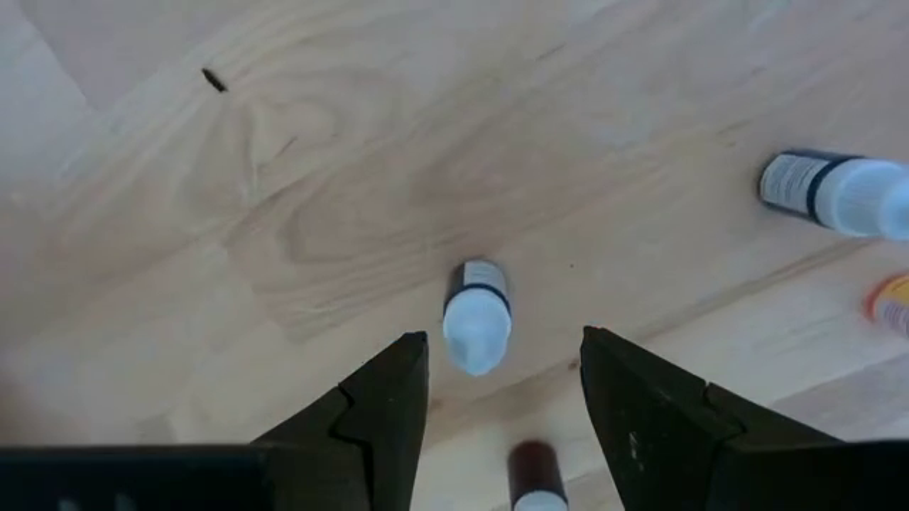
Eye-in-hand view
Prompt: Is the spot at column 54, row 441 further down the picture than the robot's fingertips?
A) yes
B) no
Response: A)

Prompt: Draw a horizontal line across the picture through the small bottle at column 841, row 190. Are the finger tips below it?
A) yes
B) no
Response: A)

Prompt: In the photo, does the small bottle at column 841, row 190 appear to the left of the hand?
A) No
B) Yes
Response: A)

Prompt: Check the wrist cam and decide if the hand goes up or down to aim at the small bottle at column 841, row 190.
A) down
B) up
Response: B)

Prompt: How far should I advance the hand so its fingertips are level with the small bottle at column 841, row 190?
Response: 0.3 inches

